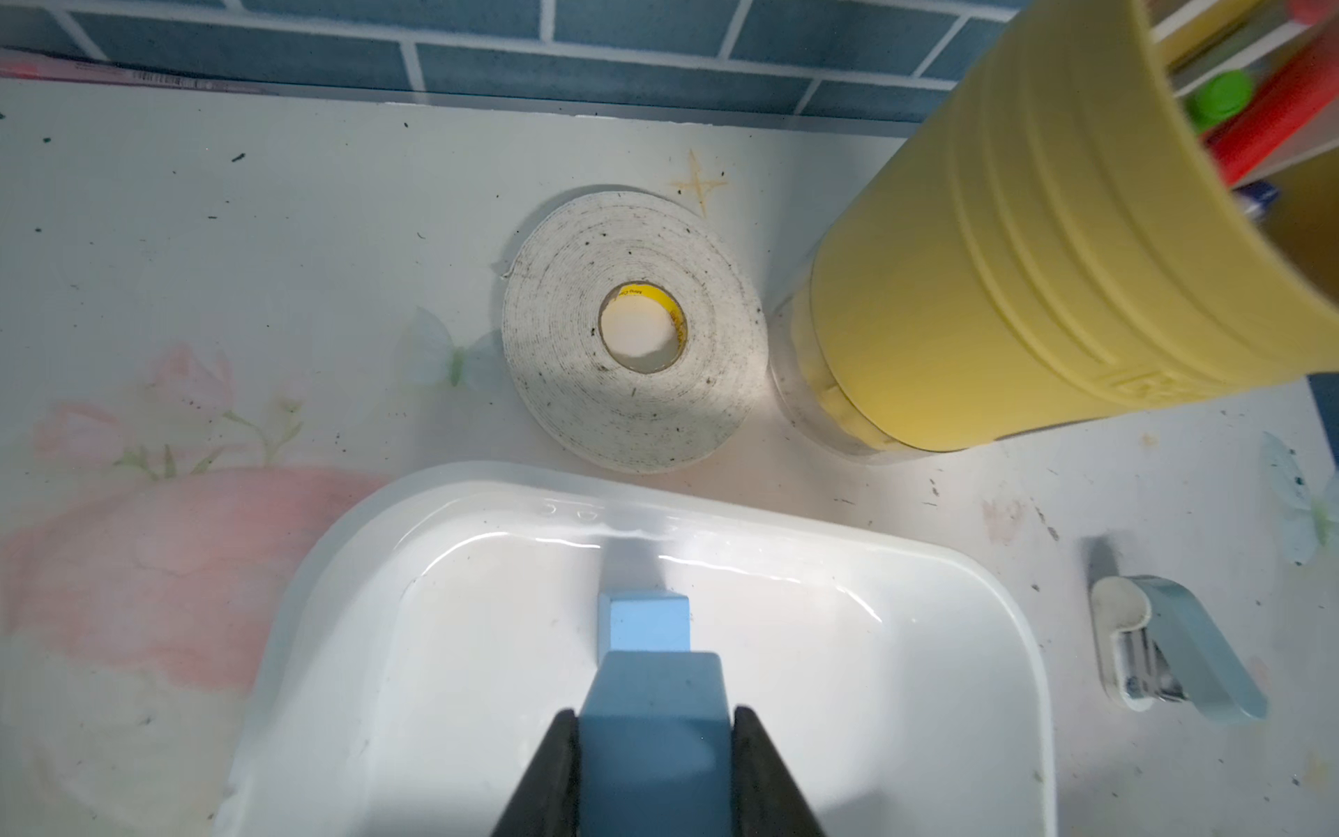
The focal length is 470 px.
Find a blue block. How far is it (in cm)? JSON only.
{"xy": [653, 730], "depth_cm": 8.2}
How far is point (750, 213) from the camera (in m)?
0.245
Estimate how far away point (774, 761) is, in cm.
7.8
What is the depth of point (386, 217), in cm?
20.1
